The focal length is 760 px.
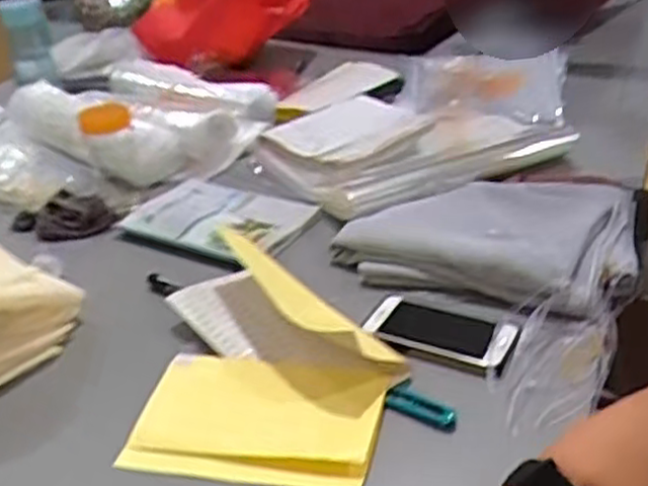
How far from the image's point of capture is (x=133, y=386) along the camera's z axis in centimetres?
71.7

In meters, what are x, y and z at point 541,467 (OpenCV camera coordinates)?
(0.105, 0.108, 0.361)

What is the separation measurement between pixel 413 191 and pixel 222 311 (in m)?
0.278

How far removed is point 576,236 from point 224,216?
39.9 centimetres

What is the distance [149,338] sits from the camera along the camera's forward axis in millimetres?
733

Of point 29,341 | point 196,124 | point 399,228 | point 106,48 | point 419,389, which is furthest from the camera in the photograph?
point 106,48

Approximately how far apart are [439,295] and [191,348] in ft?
0.789

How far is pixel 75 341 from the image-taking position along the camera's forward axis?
733 millimetres

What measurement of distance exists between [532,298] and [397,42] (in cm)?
64.5

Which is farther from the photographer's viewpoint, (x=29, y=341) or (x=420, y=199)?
(x=420, y=199)

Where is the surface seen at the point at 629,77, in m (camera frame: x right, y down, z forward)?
(0.501, -0.272, 1.220)

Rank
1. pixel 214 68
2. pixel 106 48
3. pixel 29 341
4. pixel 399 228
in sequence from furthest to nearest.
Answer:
pixel 106 48 > pixel 214 68 > pixel 399 228 > pixel 29 341

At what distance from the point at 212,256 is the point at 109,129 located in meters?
0.214

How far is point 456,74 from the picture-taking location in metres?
1.185

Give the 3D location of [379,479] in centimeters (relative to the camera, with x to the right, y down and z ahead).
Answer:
(4.6, 19.6, 62.7)

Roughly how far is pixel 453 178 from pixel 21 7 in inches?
25.09

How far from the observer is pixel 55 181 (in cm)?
100.3

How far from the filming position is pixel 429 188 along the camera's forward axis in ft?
2.849

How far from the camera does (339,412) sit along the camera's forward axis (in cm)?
60.6

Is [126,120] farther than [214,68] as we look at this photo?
No

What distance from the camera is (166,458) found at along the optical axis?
1.944 feet

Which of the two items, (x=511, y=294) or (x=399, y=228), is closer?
(x=511, y=294)

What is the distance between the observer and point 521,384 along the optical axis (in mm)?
627
